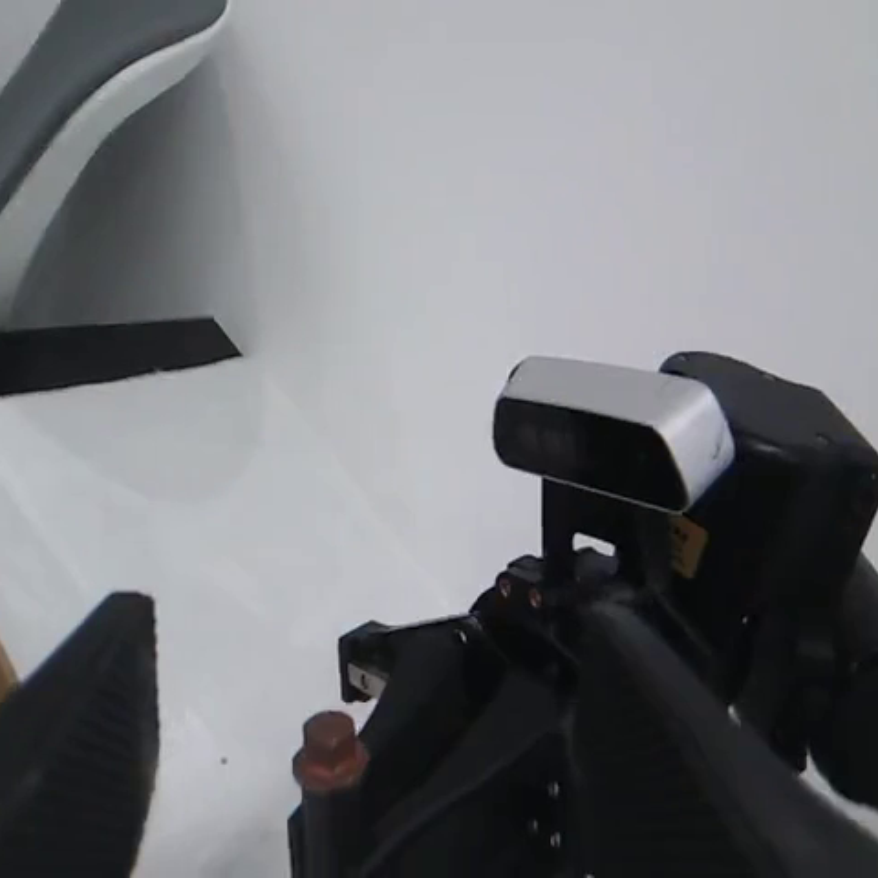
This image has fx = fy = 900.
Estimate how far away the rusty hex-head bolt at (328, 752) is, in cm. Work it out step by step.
Physical size ≈ 1.7 cm
Endpoints: (299, 752), (366, 752)
Size in the image = 366 - 299 = 67 px
Distance = focal length × physical size / size in the image = 900 × 1.7 / 67 = 22.8 cm
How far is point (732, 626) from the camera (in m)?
0.256
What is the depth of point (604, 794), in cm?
10.8
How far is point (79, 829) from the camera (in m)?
0.090
